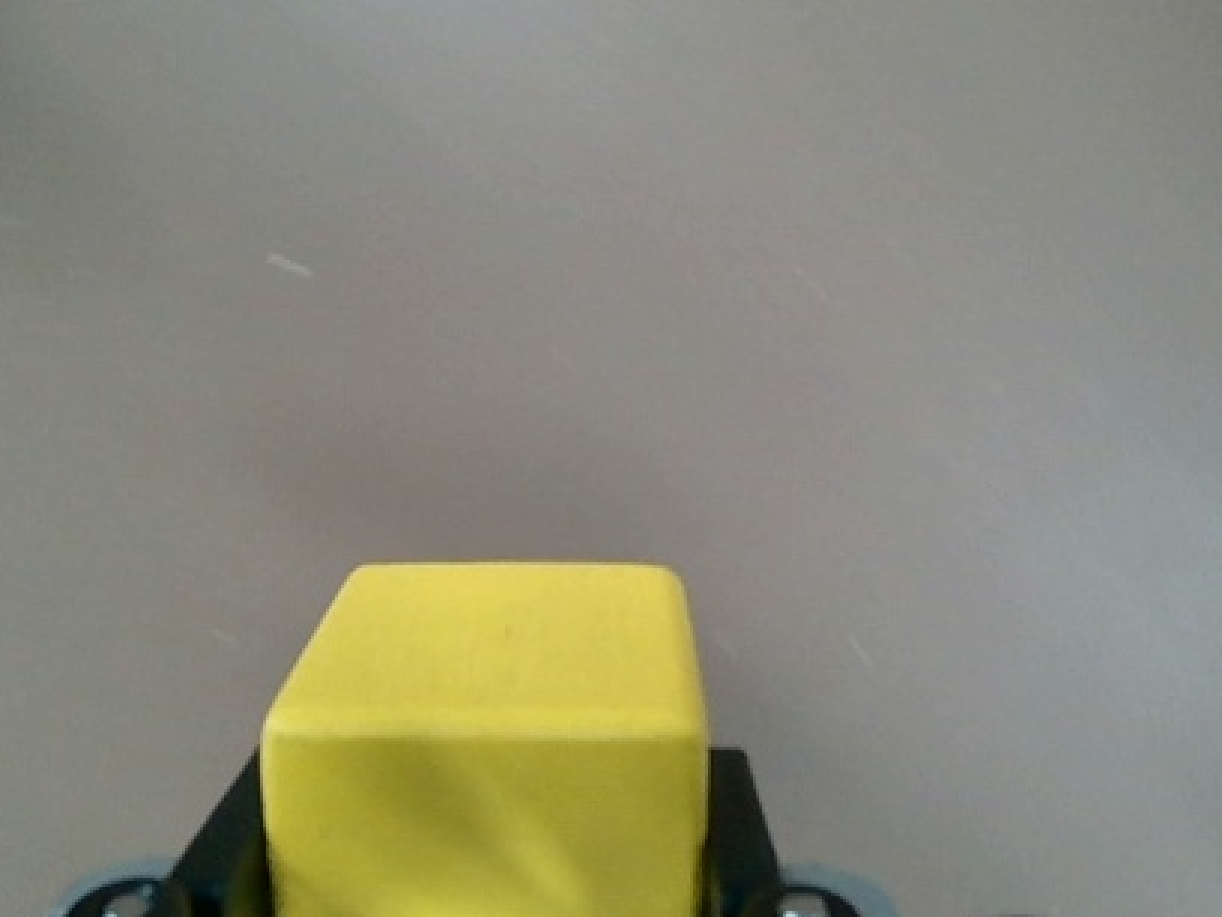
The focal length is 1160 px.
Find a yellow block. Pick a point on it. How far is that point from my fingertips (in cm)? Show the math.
Where the fingertips would meet: at (507, 810), depth ≈ 16.4 cm
Yellow block: at (488, 730), depth ≈ 13.5 cm
Forward = object depth − fingertip depth = 13.5 − 16.4 = -2.9 cm
Right of the fingertips ≈ 0.0 cm
Down from the fingertips ≈ -2.0 cm
Straight-line distance = √(forward² + right² + down²) = √((-2.9)² + 0.0² + (-2.0)²) = 3.5 cm
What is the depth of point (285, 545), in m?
0.442
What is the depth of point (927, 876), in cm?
47.9
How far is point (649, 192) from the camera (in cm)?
42.0
